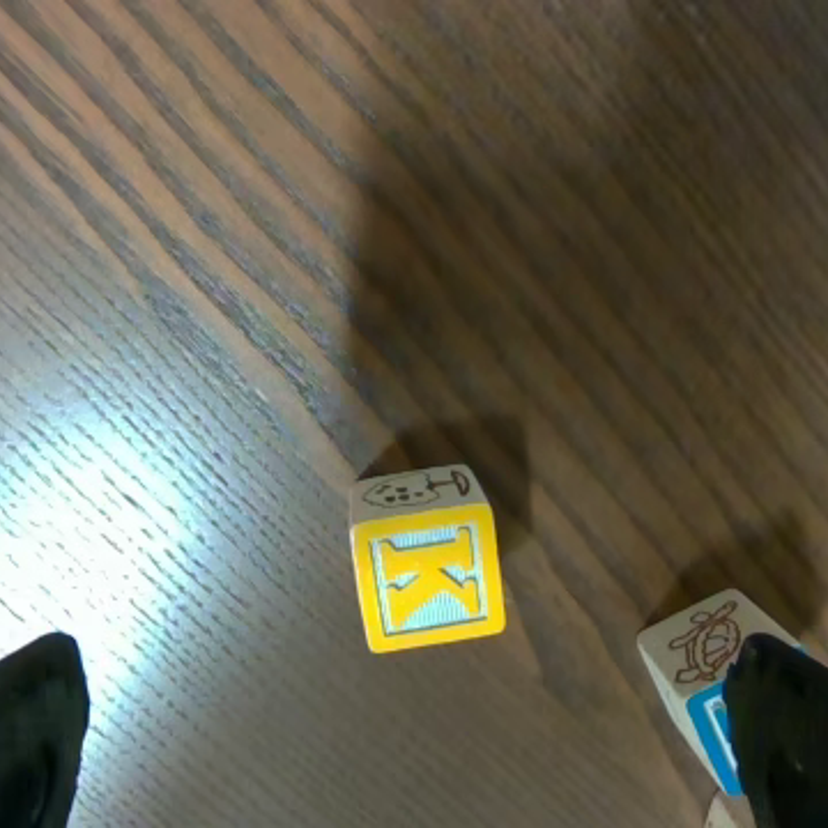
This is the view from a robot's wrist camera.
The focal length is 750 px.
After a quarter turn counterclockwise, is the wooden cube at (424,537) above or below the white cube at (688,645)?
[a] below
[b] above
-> a
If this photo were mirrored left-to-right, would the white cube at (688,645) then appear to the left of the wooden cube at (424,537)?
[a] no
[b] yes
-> b
